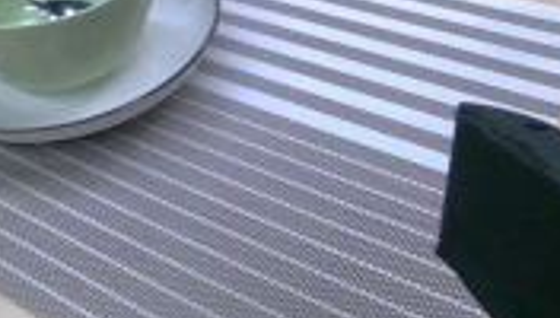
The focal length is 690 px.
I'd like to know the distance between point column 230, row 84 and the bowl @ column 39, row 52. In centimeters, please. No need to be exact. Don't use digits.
eleven centimetres

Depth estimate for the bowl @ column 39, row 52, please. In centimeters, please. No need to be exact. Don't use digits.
thirty-one centimetres

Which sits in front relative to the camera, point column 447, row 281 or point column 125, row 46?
point column 447, row 281

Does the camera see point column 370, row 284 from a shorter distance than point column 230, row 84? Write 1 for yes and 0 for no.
1

